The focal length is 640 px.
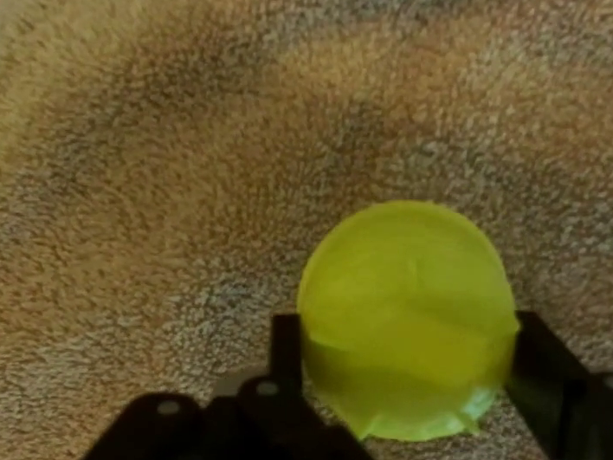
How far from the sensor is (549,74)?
0.170m

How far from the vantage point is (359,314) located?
144mm

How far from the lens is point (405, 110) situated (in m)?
0.174

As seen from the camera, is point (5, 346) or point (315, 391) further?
point (5, 346)

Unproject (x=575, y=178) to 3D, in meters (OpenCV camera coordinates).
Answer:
(0.073, -0.014, 0.176)

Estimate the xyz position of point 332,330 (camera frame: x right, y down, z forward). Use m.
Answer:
(0.006, 0.023, 0.146)

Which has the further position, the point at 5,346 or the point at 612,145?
the point at 5,346

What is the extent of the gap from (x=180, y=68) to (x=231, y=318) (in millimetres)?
73

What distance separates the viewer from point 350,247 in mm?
151

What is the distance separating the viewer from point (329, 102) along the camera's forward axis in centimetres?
17.4

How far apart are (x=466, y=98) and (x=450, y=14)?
0.85 inches

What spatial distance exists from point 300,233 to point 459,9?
2.85 inches

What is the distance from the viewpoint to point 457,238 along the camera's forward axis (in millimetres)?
149

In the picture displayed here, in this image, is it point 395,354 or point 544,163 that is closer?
point 395,354

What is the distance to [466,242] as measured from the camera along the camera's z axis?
0.490ft

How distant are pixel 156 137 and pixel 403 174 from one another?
0.070 metres

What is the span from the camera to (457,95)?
6.75 inches

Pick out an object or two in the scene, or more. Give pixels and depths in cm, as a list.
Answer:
- small translucent yellow cup [409, 295]: 14.3 cm
- orange towel [123, 279]: 19.0 cm
